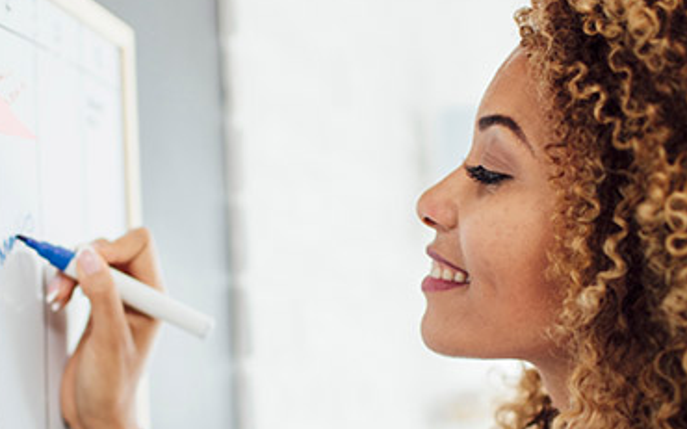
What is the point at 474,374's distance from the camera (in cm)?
198

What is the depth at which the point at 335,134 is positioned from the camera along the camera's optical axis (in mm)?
1620

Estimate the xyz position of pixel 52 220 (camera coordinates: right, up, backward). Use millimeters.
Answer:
(-242, -5, -808)

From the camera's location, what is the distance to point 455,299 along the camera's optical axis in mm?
857

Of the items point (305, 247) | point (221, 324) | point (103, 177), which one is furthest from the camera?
point (305, 247)

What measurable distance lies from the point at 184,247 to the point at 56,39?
349 mm

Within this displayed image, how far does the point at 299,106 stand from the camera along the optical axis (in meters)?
1.49

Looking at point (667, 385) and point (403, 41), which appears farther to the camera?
point (403, 41)

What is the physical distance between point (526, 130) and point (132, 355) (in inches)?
15.0

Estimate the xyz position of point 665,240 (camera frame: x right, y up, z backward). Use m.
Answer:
(0.24, -0.02, -0.75)

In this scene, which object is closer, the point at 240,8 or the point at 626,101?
the point at 626,101

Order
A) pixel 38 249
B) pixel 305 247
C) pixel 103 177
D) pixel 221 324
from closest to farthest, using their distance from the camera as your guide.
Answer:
pixel 38 249
pixel 103 177
pixel 221 324
pixel 305 247

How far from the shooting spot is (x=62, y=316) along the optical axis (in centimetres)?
82

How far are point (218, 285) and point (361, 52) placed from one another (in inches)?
26.8

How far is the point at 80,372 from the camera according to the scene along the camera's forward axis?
2.67 feet

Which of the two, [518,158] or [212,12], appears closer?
[518,158]

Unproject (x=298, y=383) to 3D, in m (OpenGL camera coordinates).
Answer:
(-0.06, -0.24, -1.38)

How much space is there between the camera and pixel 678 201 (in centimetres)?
74

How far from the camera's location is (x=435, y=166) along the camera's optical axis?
206cm

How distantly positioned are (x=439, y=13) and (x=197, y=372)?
1102 mm

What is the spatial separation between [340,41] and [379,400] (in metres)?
0.62

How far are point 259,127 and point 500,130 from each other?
0.57 m

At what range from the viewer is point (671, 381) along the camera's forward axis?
764 millimetres
